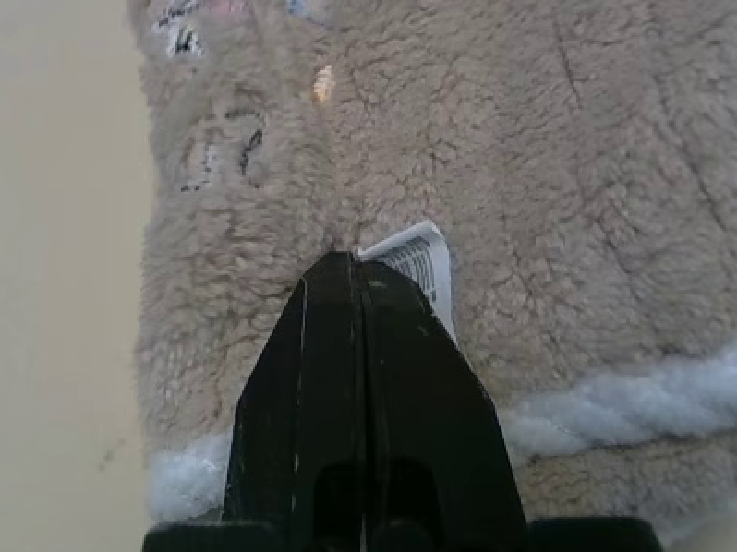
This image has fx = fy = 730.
### Measure the straight-line distance from the surface at [652, 264] to the small white tag at pixel [420, 264]. I need it in metres.
0.032 metres.

### Measure the straight-line distance from the surface at [161, 54] to the surface at [165, 202]. I need it in metres.
0.030 metres.

### Measure the straight-line distance from the surface at [133, 272] to the surface at [379, 246]. I need it in metres.
0.049 metres.

### Measure the straight-line distance from the surface at [560, 290] to the surface at [693, 191]. I need it in metres.
0.023 metres.

